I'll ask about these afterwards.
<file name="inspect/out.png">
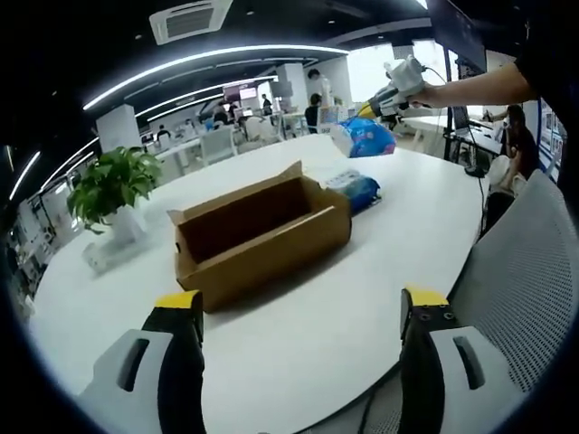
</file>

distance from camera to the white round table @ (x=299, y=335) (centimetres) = 21.1
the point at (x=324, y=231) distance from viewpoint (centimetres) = 30.2
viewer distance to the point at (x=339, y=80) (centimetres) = 502.6
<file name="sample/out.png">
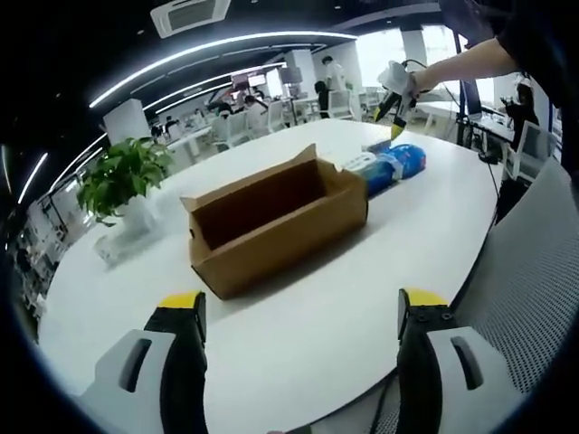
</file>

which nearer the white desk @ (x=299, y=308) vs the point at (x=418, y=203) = white desk @ (x=299, y=308)
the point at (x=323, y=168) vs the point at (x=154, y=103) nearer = point at (x=323, y=168)
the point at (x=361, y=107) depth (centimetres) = 421.6
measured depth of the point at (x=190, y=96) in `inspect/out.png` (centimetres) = 467.8
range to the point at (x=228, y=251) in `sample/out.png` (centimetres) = 22.6
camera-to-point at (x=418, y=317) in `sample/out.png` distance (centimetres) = 6.8
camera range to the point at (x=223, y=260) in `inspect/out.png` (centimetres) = 22.7
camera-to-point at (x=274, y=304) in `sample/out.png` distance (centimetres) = 24.7
